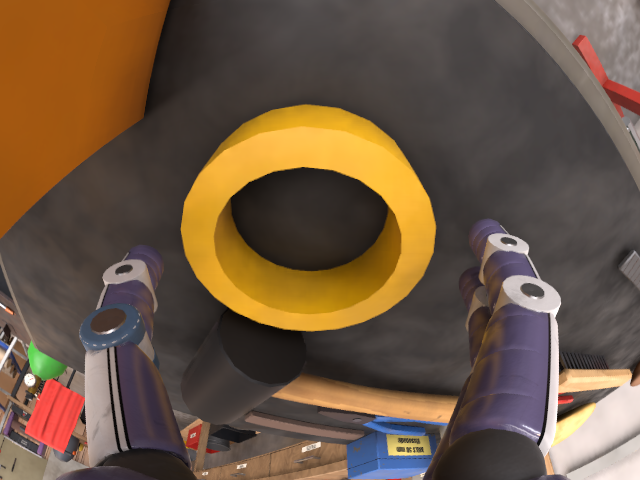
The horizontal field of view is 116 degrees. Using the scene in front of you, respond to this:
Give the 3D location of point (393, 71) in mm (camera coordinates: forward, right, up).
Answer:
(108, 28, 65)

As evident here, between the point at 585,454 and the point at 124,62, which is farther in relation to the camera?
the point at 585,454

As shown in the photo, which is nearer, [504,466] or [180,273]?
[504,466]

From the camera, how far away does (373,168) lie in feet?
0.335

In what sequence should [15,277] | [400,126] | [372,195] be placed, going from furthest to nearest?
[15,277] > [372,195] > [400,126]

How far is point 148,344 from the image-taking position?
0.080 meters

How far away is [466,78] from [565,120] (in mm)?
61

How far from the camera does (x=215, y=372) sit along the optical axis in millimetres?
155

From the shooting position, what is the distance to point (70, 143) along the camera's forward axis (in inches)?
2.71

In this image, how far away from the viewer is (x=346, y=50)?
103 millimetres

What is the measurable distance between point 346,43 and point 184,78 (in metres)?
0.065

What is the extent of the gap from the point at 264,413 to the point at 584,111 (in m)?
0.376

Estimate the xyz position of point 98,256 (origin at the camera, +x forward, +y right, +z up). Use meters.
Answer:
(0.166, -0.141, -0.011)

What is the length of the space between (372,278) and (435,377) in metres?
0.176

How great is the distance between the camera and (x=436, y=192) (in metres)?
0.141

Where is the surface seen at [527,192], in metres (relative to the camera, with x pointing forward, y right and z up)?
(0.140, 0.109, 0.025)

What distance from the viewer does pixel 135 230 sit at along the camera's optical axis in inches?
6.07

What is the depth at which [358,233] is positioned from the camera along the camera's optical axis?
0.156 metres

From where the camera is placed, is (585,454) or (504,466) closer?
(504,466)

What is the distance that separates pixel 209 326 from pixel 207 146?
0.131m

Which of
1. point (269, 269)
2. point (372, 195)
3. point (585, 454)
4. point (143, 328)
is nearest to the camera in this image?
point (143, 328)

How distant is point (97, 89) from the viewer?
0.235 ft

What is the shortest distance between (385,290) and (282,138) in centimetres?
8.1
